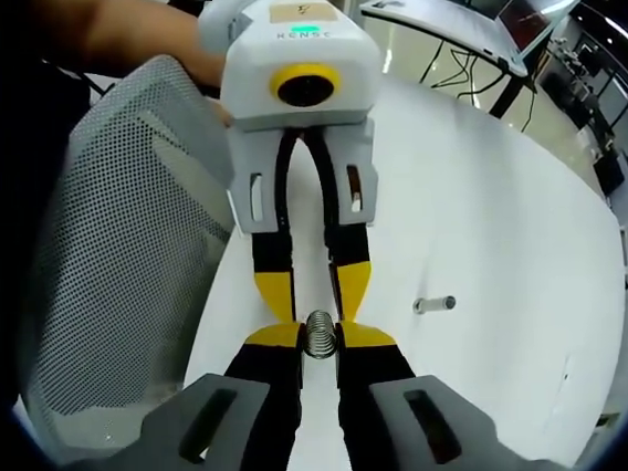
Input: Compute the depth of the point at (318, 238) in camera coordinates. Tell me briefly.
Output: Around 234 mm.
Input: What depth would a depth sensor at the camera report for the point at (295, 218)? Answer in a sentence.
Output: I'd estimate 241 mm.
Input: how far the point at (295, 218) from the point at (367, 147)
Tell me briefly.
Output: Straight line: 130 mm.
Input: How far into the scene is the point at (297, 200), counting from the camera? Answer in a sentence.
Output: The camera is 248 mm from the point at (297, 200).
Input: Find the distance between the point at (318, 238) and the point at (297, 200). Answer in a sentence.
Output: They're about 48 mm apart.
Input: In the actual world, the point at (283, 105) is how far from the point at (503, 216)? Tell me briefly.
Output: Best guess: 323 mm.
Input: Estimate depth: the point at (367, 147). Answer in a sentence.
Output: Its depth is about 125 mm.
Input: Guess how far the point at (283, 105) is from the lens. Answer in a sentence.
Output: It's about 89 mm away.
